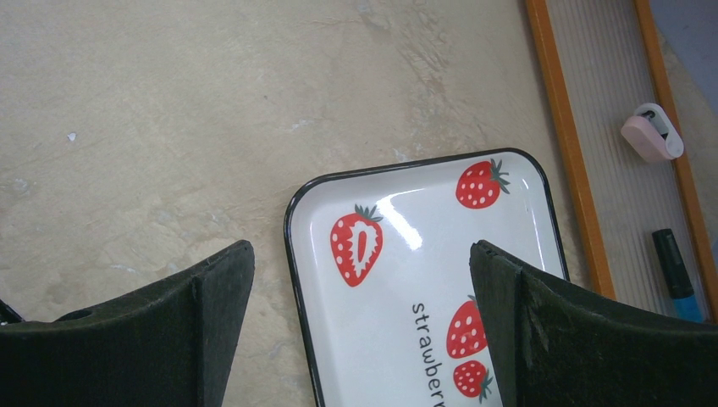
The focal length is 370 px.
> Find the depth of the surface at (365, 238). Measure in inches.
12.3 in
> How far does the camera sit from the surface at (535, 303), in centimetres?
9.3 cm
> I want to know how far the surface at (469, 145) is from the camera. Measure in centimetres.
36.2 cm
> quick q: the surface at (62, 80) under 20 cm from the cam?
no
